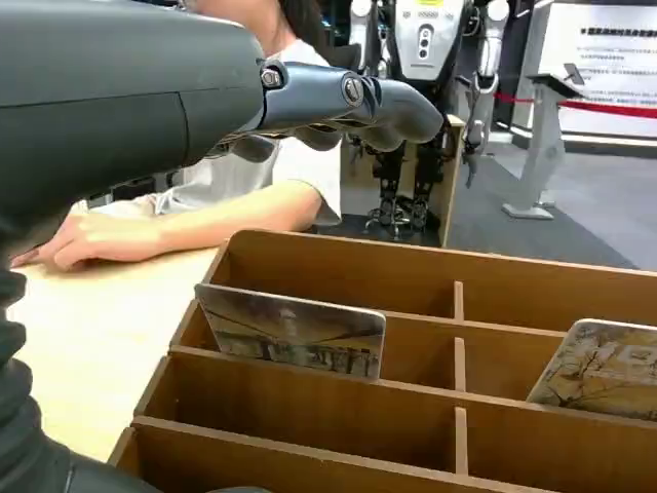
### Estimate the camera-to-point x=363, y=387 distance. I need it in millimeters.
128

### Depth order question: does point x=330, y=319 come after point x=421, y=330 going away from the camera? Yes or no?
No

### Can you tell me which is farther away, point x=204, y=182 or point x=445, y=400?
point x=204, y=182

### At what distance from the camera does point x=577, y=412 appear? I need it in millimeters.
120

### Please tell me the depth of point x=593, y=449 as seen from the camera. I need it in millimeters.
122

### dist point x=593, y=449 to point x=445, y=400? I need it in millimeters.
44

